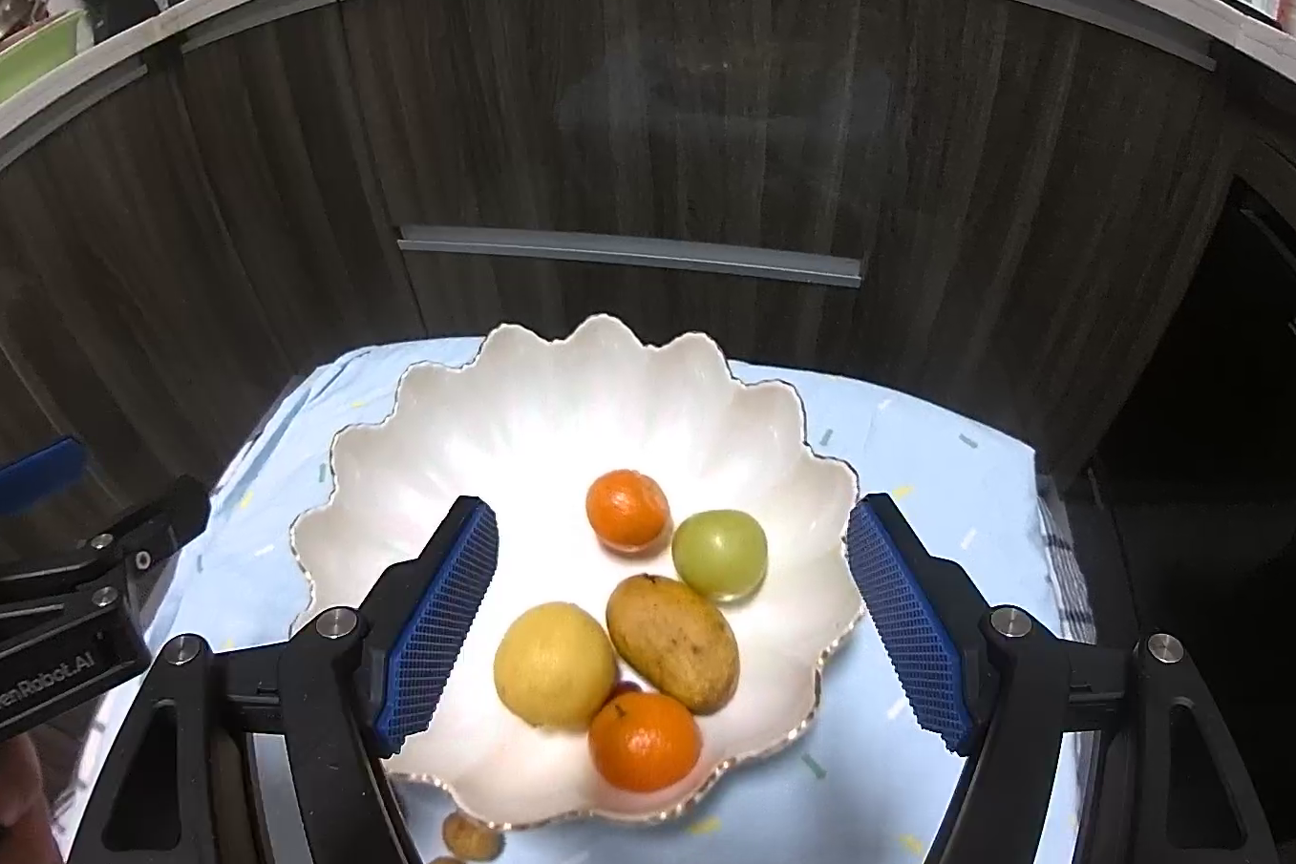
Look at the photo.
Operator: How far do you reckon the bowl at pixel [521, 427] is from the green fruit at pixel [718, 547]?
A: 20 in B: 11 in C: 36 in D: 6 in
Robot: D
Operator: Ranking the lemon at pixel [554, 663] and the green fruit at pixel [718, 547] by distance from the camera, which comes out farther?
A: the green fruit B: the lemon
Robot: A
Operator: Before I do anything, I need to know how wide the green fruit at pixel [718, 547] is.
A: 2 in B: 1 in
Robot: A
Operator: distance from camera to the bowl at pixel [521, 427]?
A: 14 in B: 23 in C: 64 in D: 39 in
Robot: A
